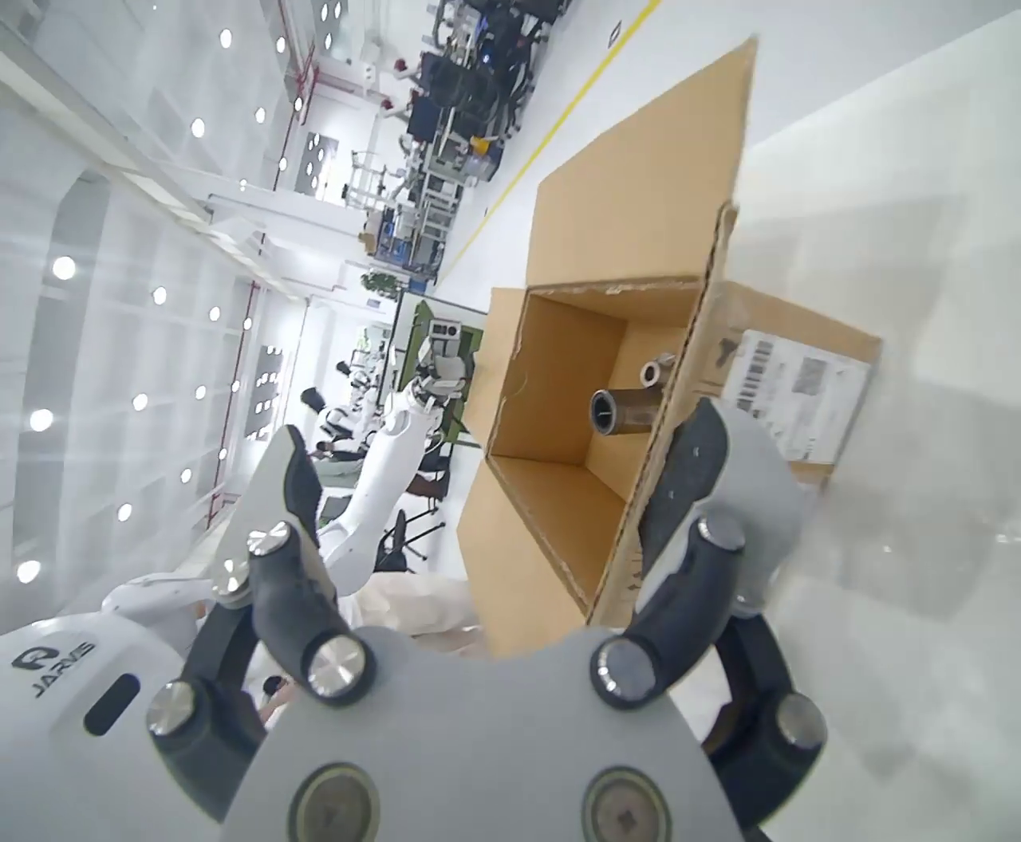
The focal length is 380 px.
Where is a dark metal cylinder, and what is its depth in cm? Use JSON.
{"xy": [615, 411], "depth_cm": 38.3}
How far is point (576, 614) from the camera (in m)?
0.270
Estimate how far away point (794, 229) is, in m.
0.318
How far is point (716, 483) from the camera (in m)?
0.074
